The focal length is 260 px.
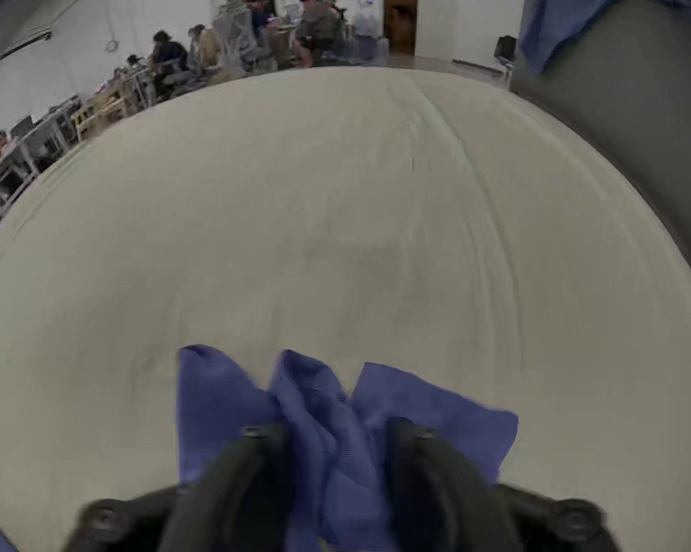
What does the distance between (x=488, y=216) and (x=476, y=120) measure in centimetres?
26.2

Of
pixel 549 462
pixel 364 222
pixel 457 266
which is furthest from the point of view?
pixel 364 222

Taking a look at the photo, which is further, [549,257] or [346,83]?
[346,83]

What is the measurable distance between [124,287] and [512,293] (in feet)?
0.892

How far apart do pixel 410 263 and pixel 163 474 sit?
7.20 inches

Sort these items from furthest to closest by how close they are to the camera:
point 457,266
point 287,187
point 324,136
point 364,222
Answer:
point 324,136 → point 287,187 → point 364,222 → point 457,266

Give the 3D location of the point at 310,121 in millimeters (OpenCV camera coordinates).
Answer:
(-45, -205, 311)

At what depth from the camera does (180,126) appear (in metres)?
0.374

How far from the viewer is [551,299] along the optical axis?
141mm

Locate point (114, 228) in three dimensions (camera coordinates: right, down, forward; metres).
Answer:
(-0.235, -0.057, 0.201)

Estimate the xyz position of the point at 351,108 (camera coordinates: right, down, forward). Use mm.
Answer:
(10, -247, 341)

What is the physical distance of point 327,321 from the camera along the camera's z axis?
0.135m

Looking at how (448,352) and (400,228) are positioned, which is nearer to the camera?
(448,352)

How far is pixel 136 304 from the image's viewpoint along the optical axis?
0.475 feet

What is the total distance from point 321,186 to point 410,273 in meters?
0.108

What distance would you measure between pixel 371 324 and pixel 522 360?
0.087m

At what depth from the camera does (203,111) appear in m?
0.420

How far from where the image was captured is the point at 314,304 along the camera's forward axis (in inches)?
5.59

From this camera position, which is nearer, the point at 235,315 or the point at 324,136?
the point at 235,315

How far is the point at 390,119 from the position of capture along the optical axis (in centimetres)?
31.2

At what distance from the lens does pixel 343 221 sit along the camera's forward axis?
0.599ft

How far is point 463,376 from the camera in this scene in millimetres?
116

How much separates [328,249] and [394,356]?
7.9 centimetres
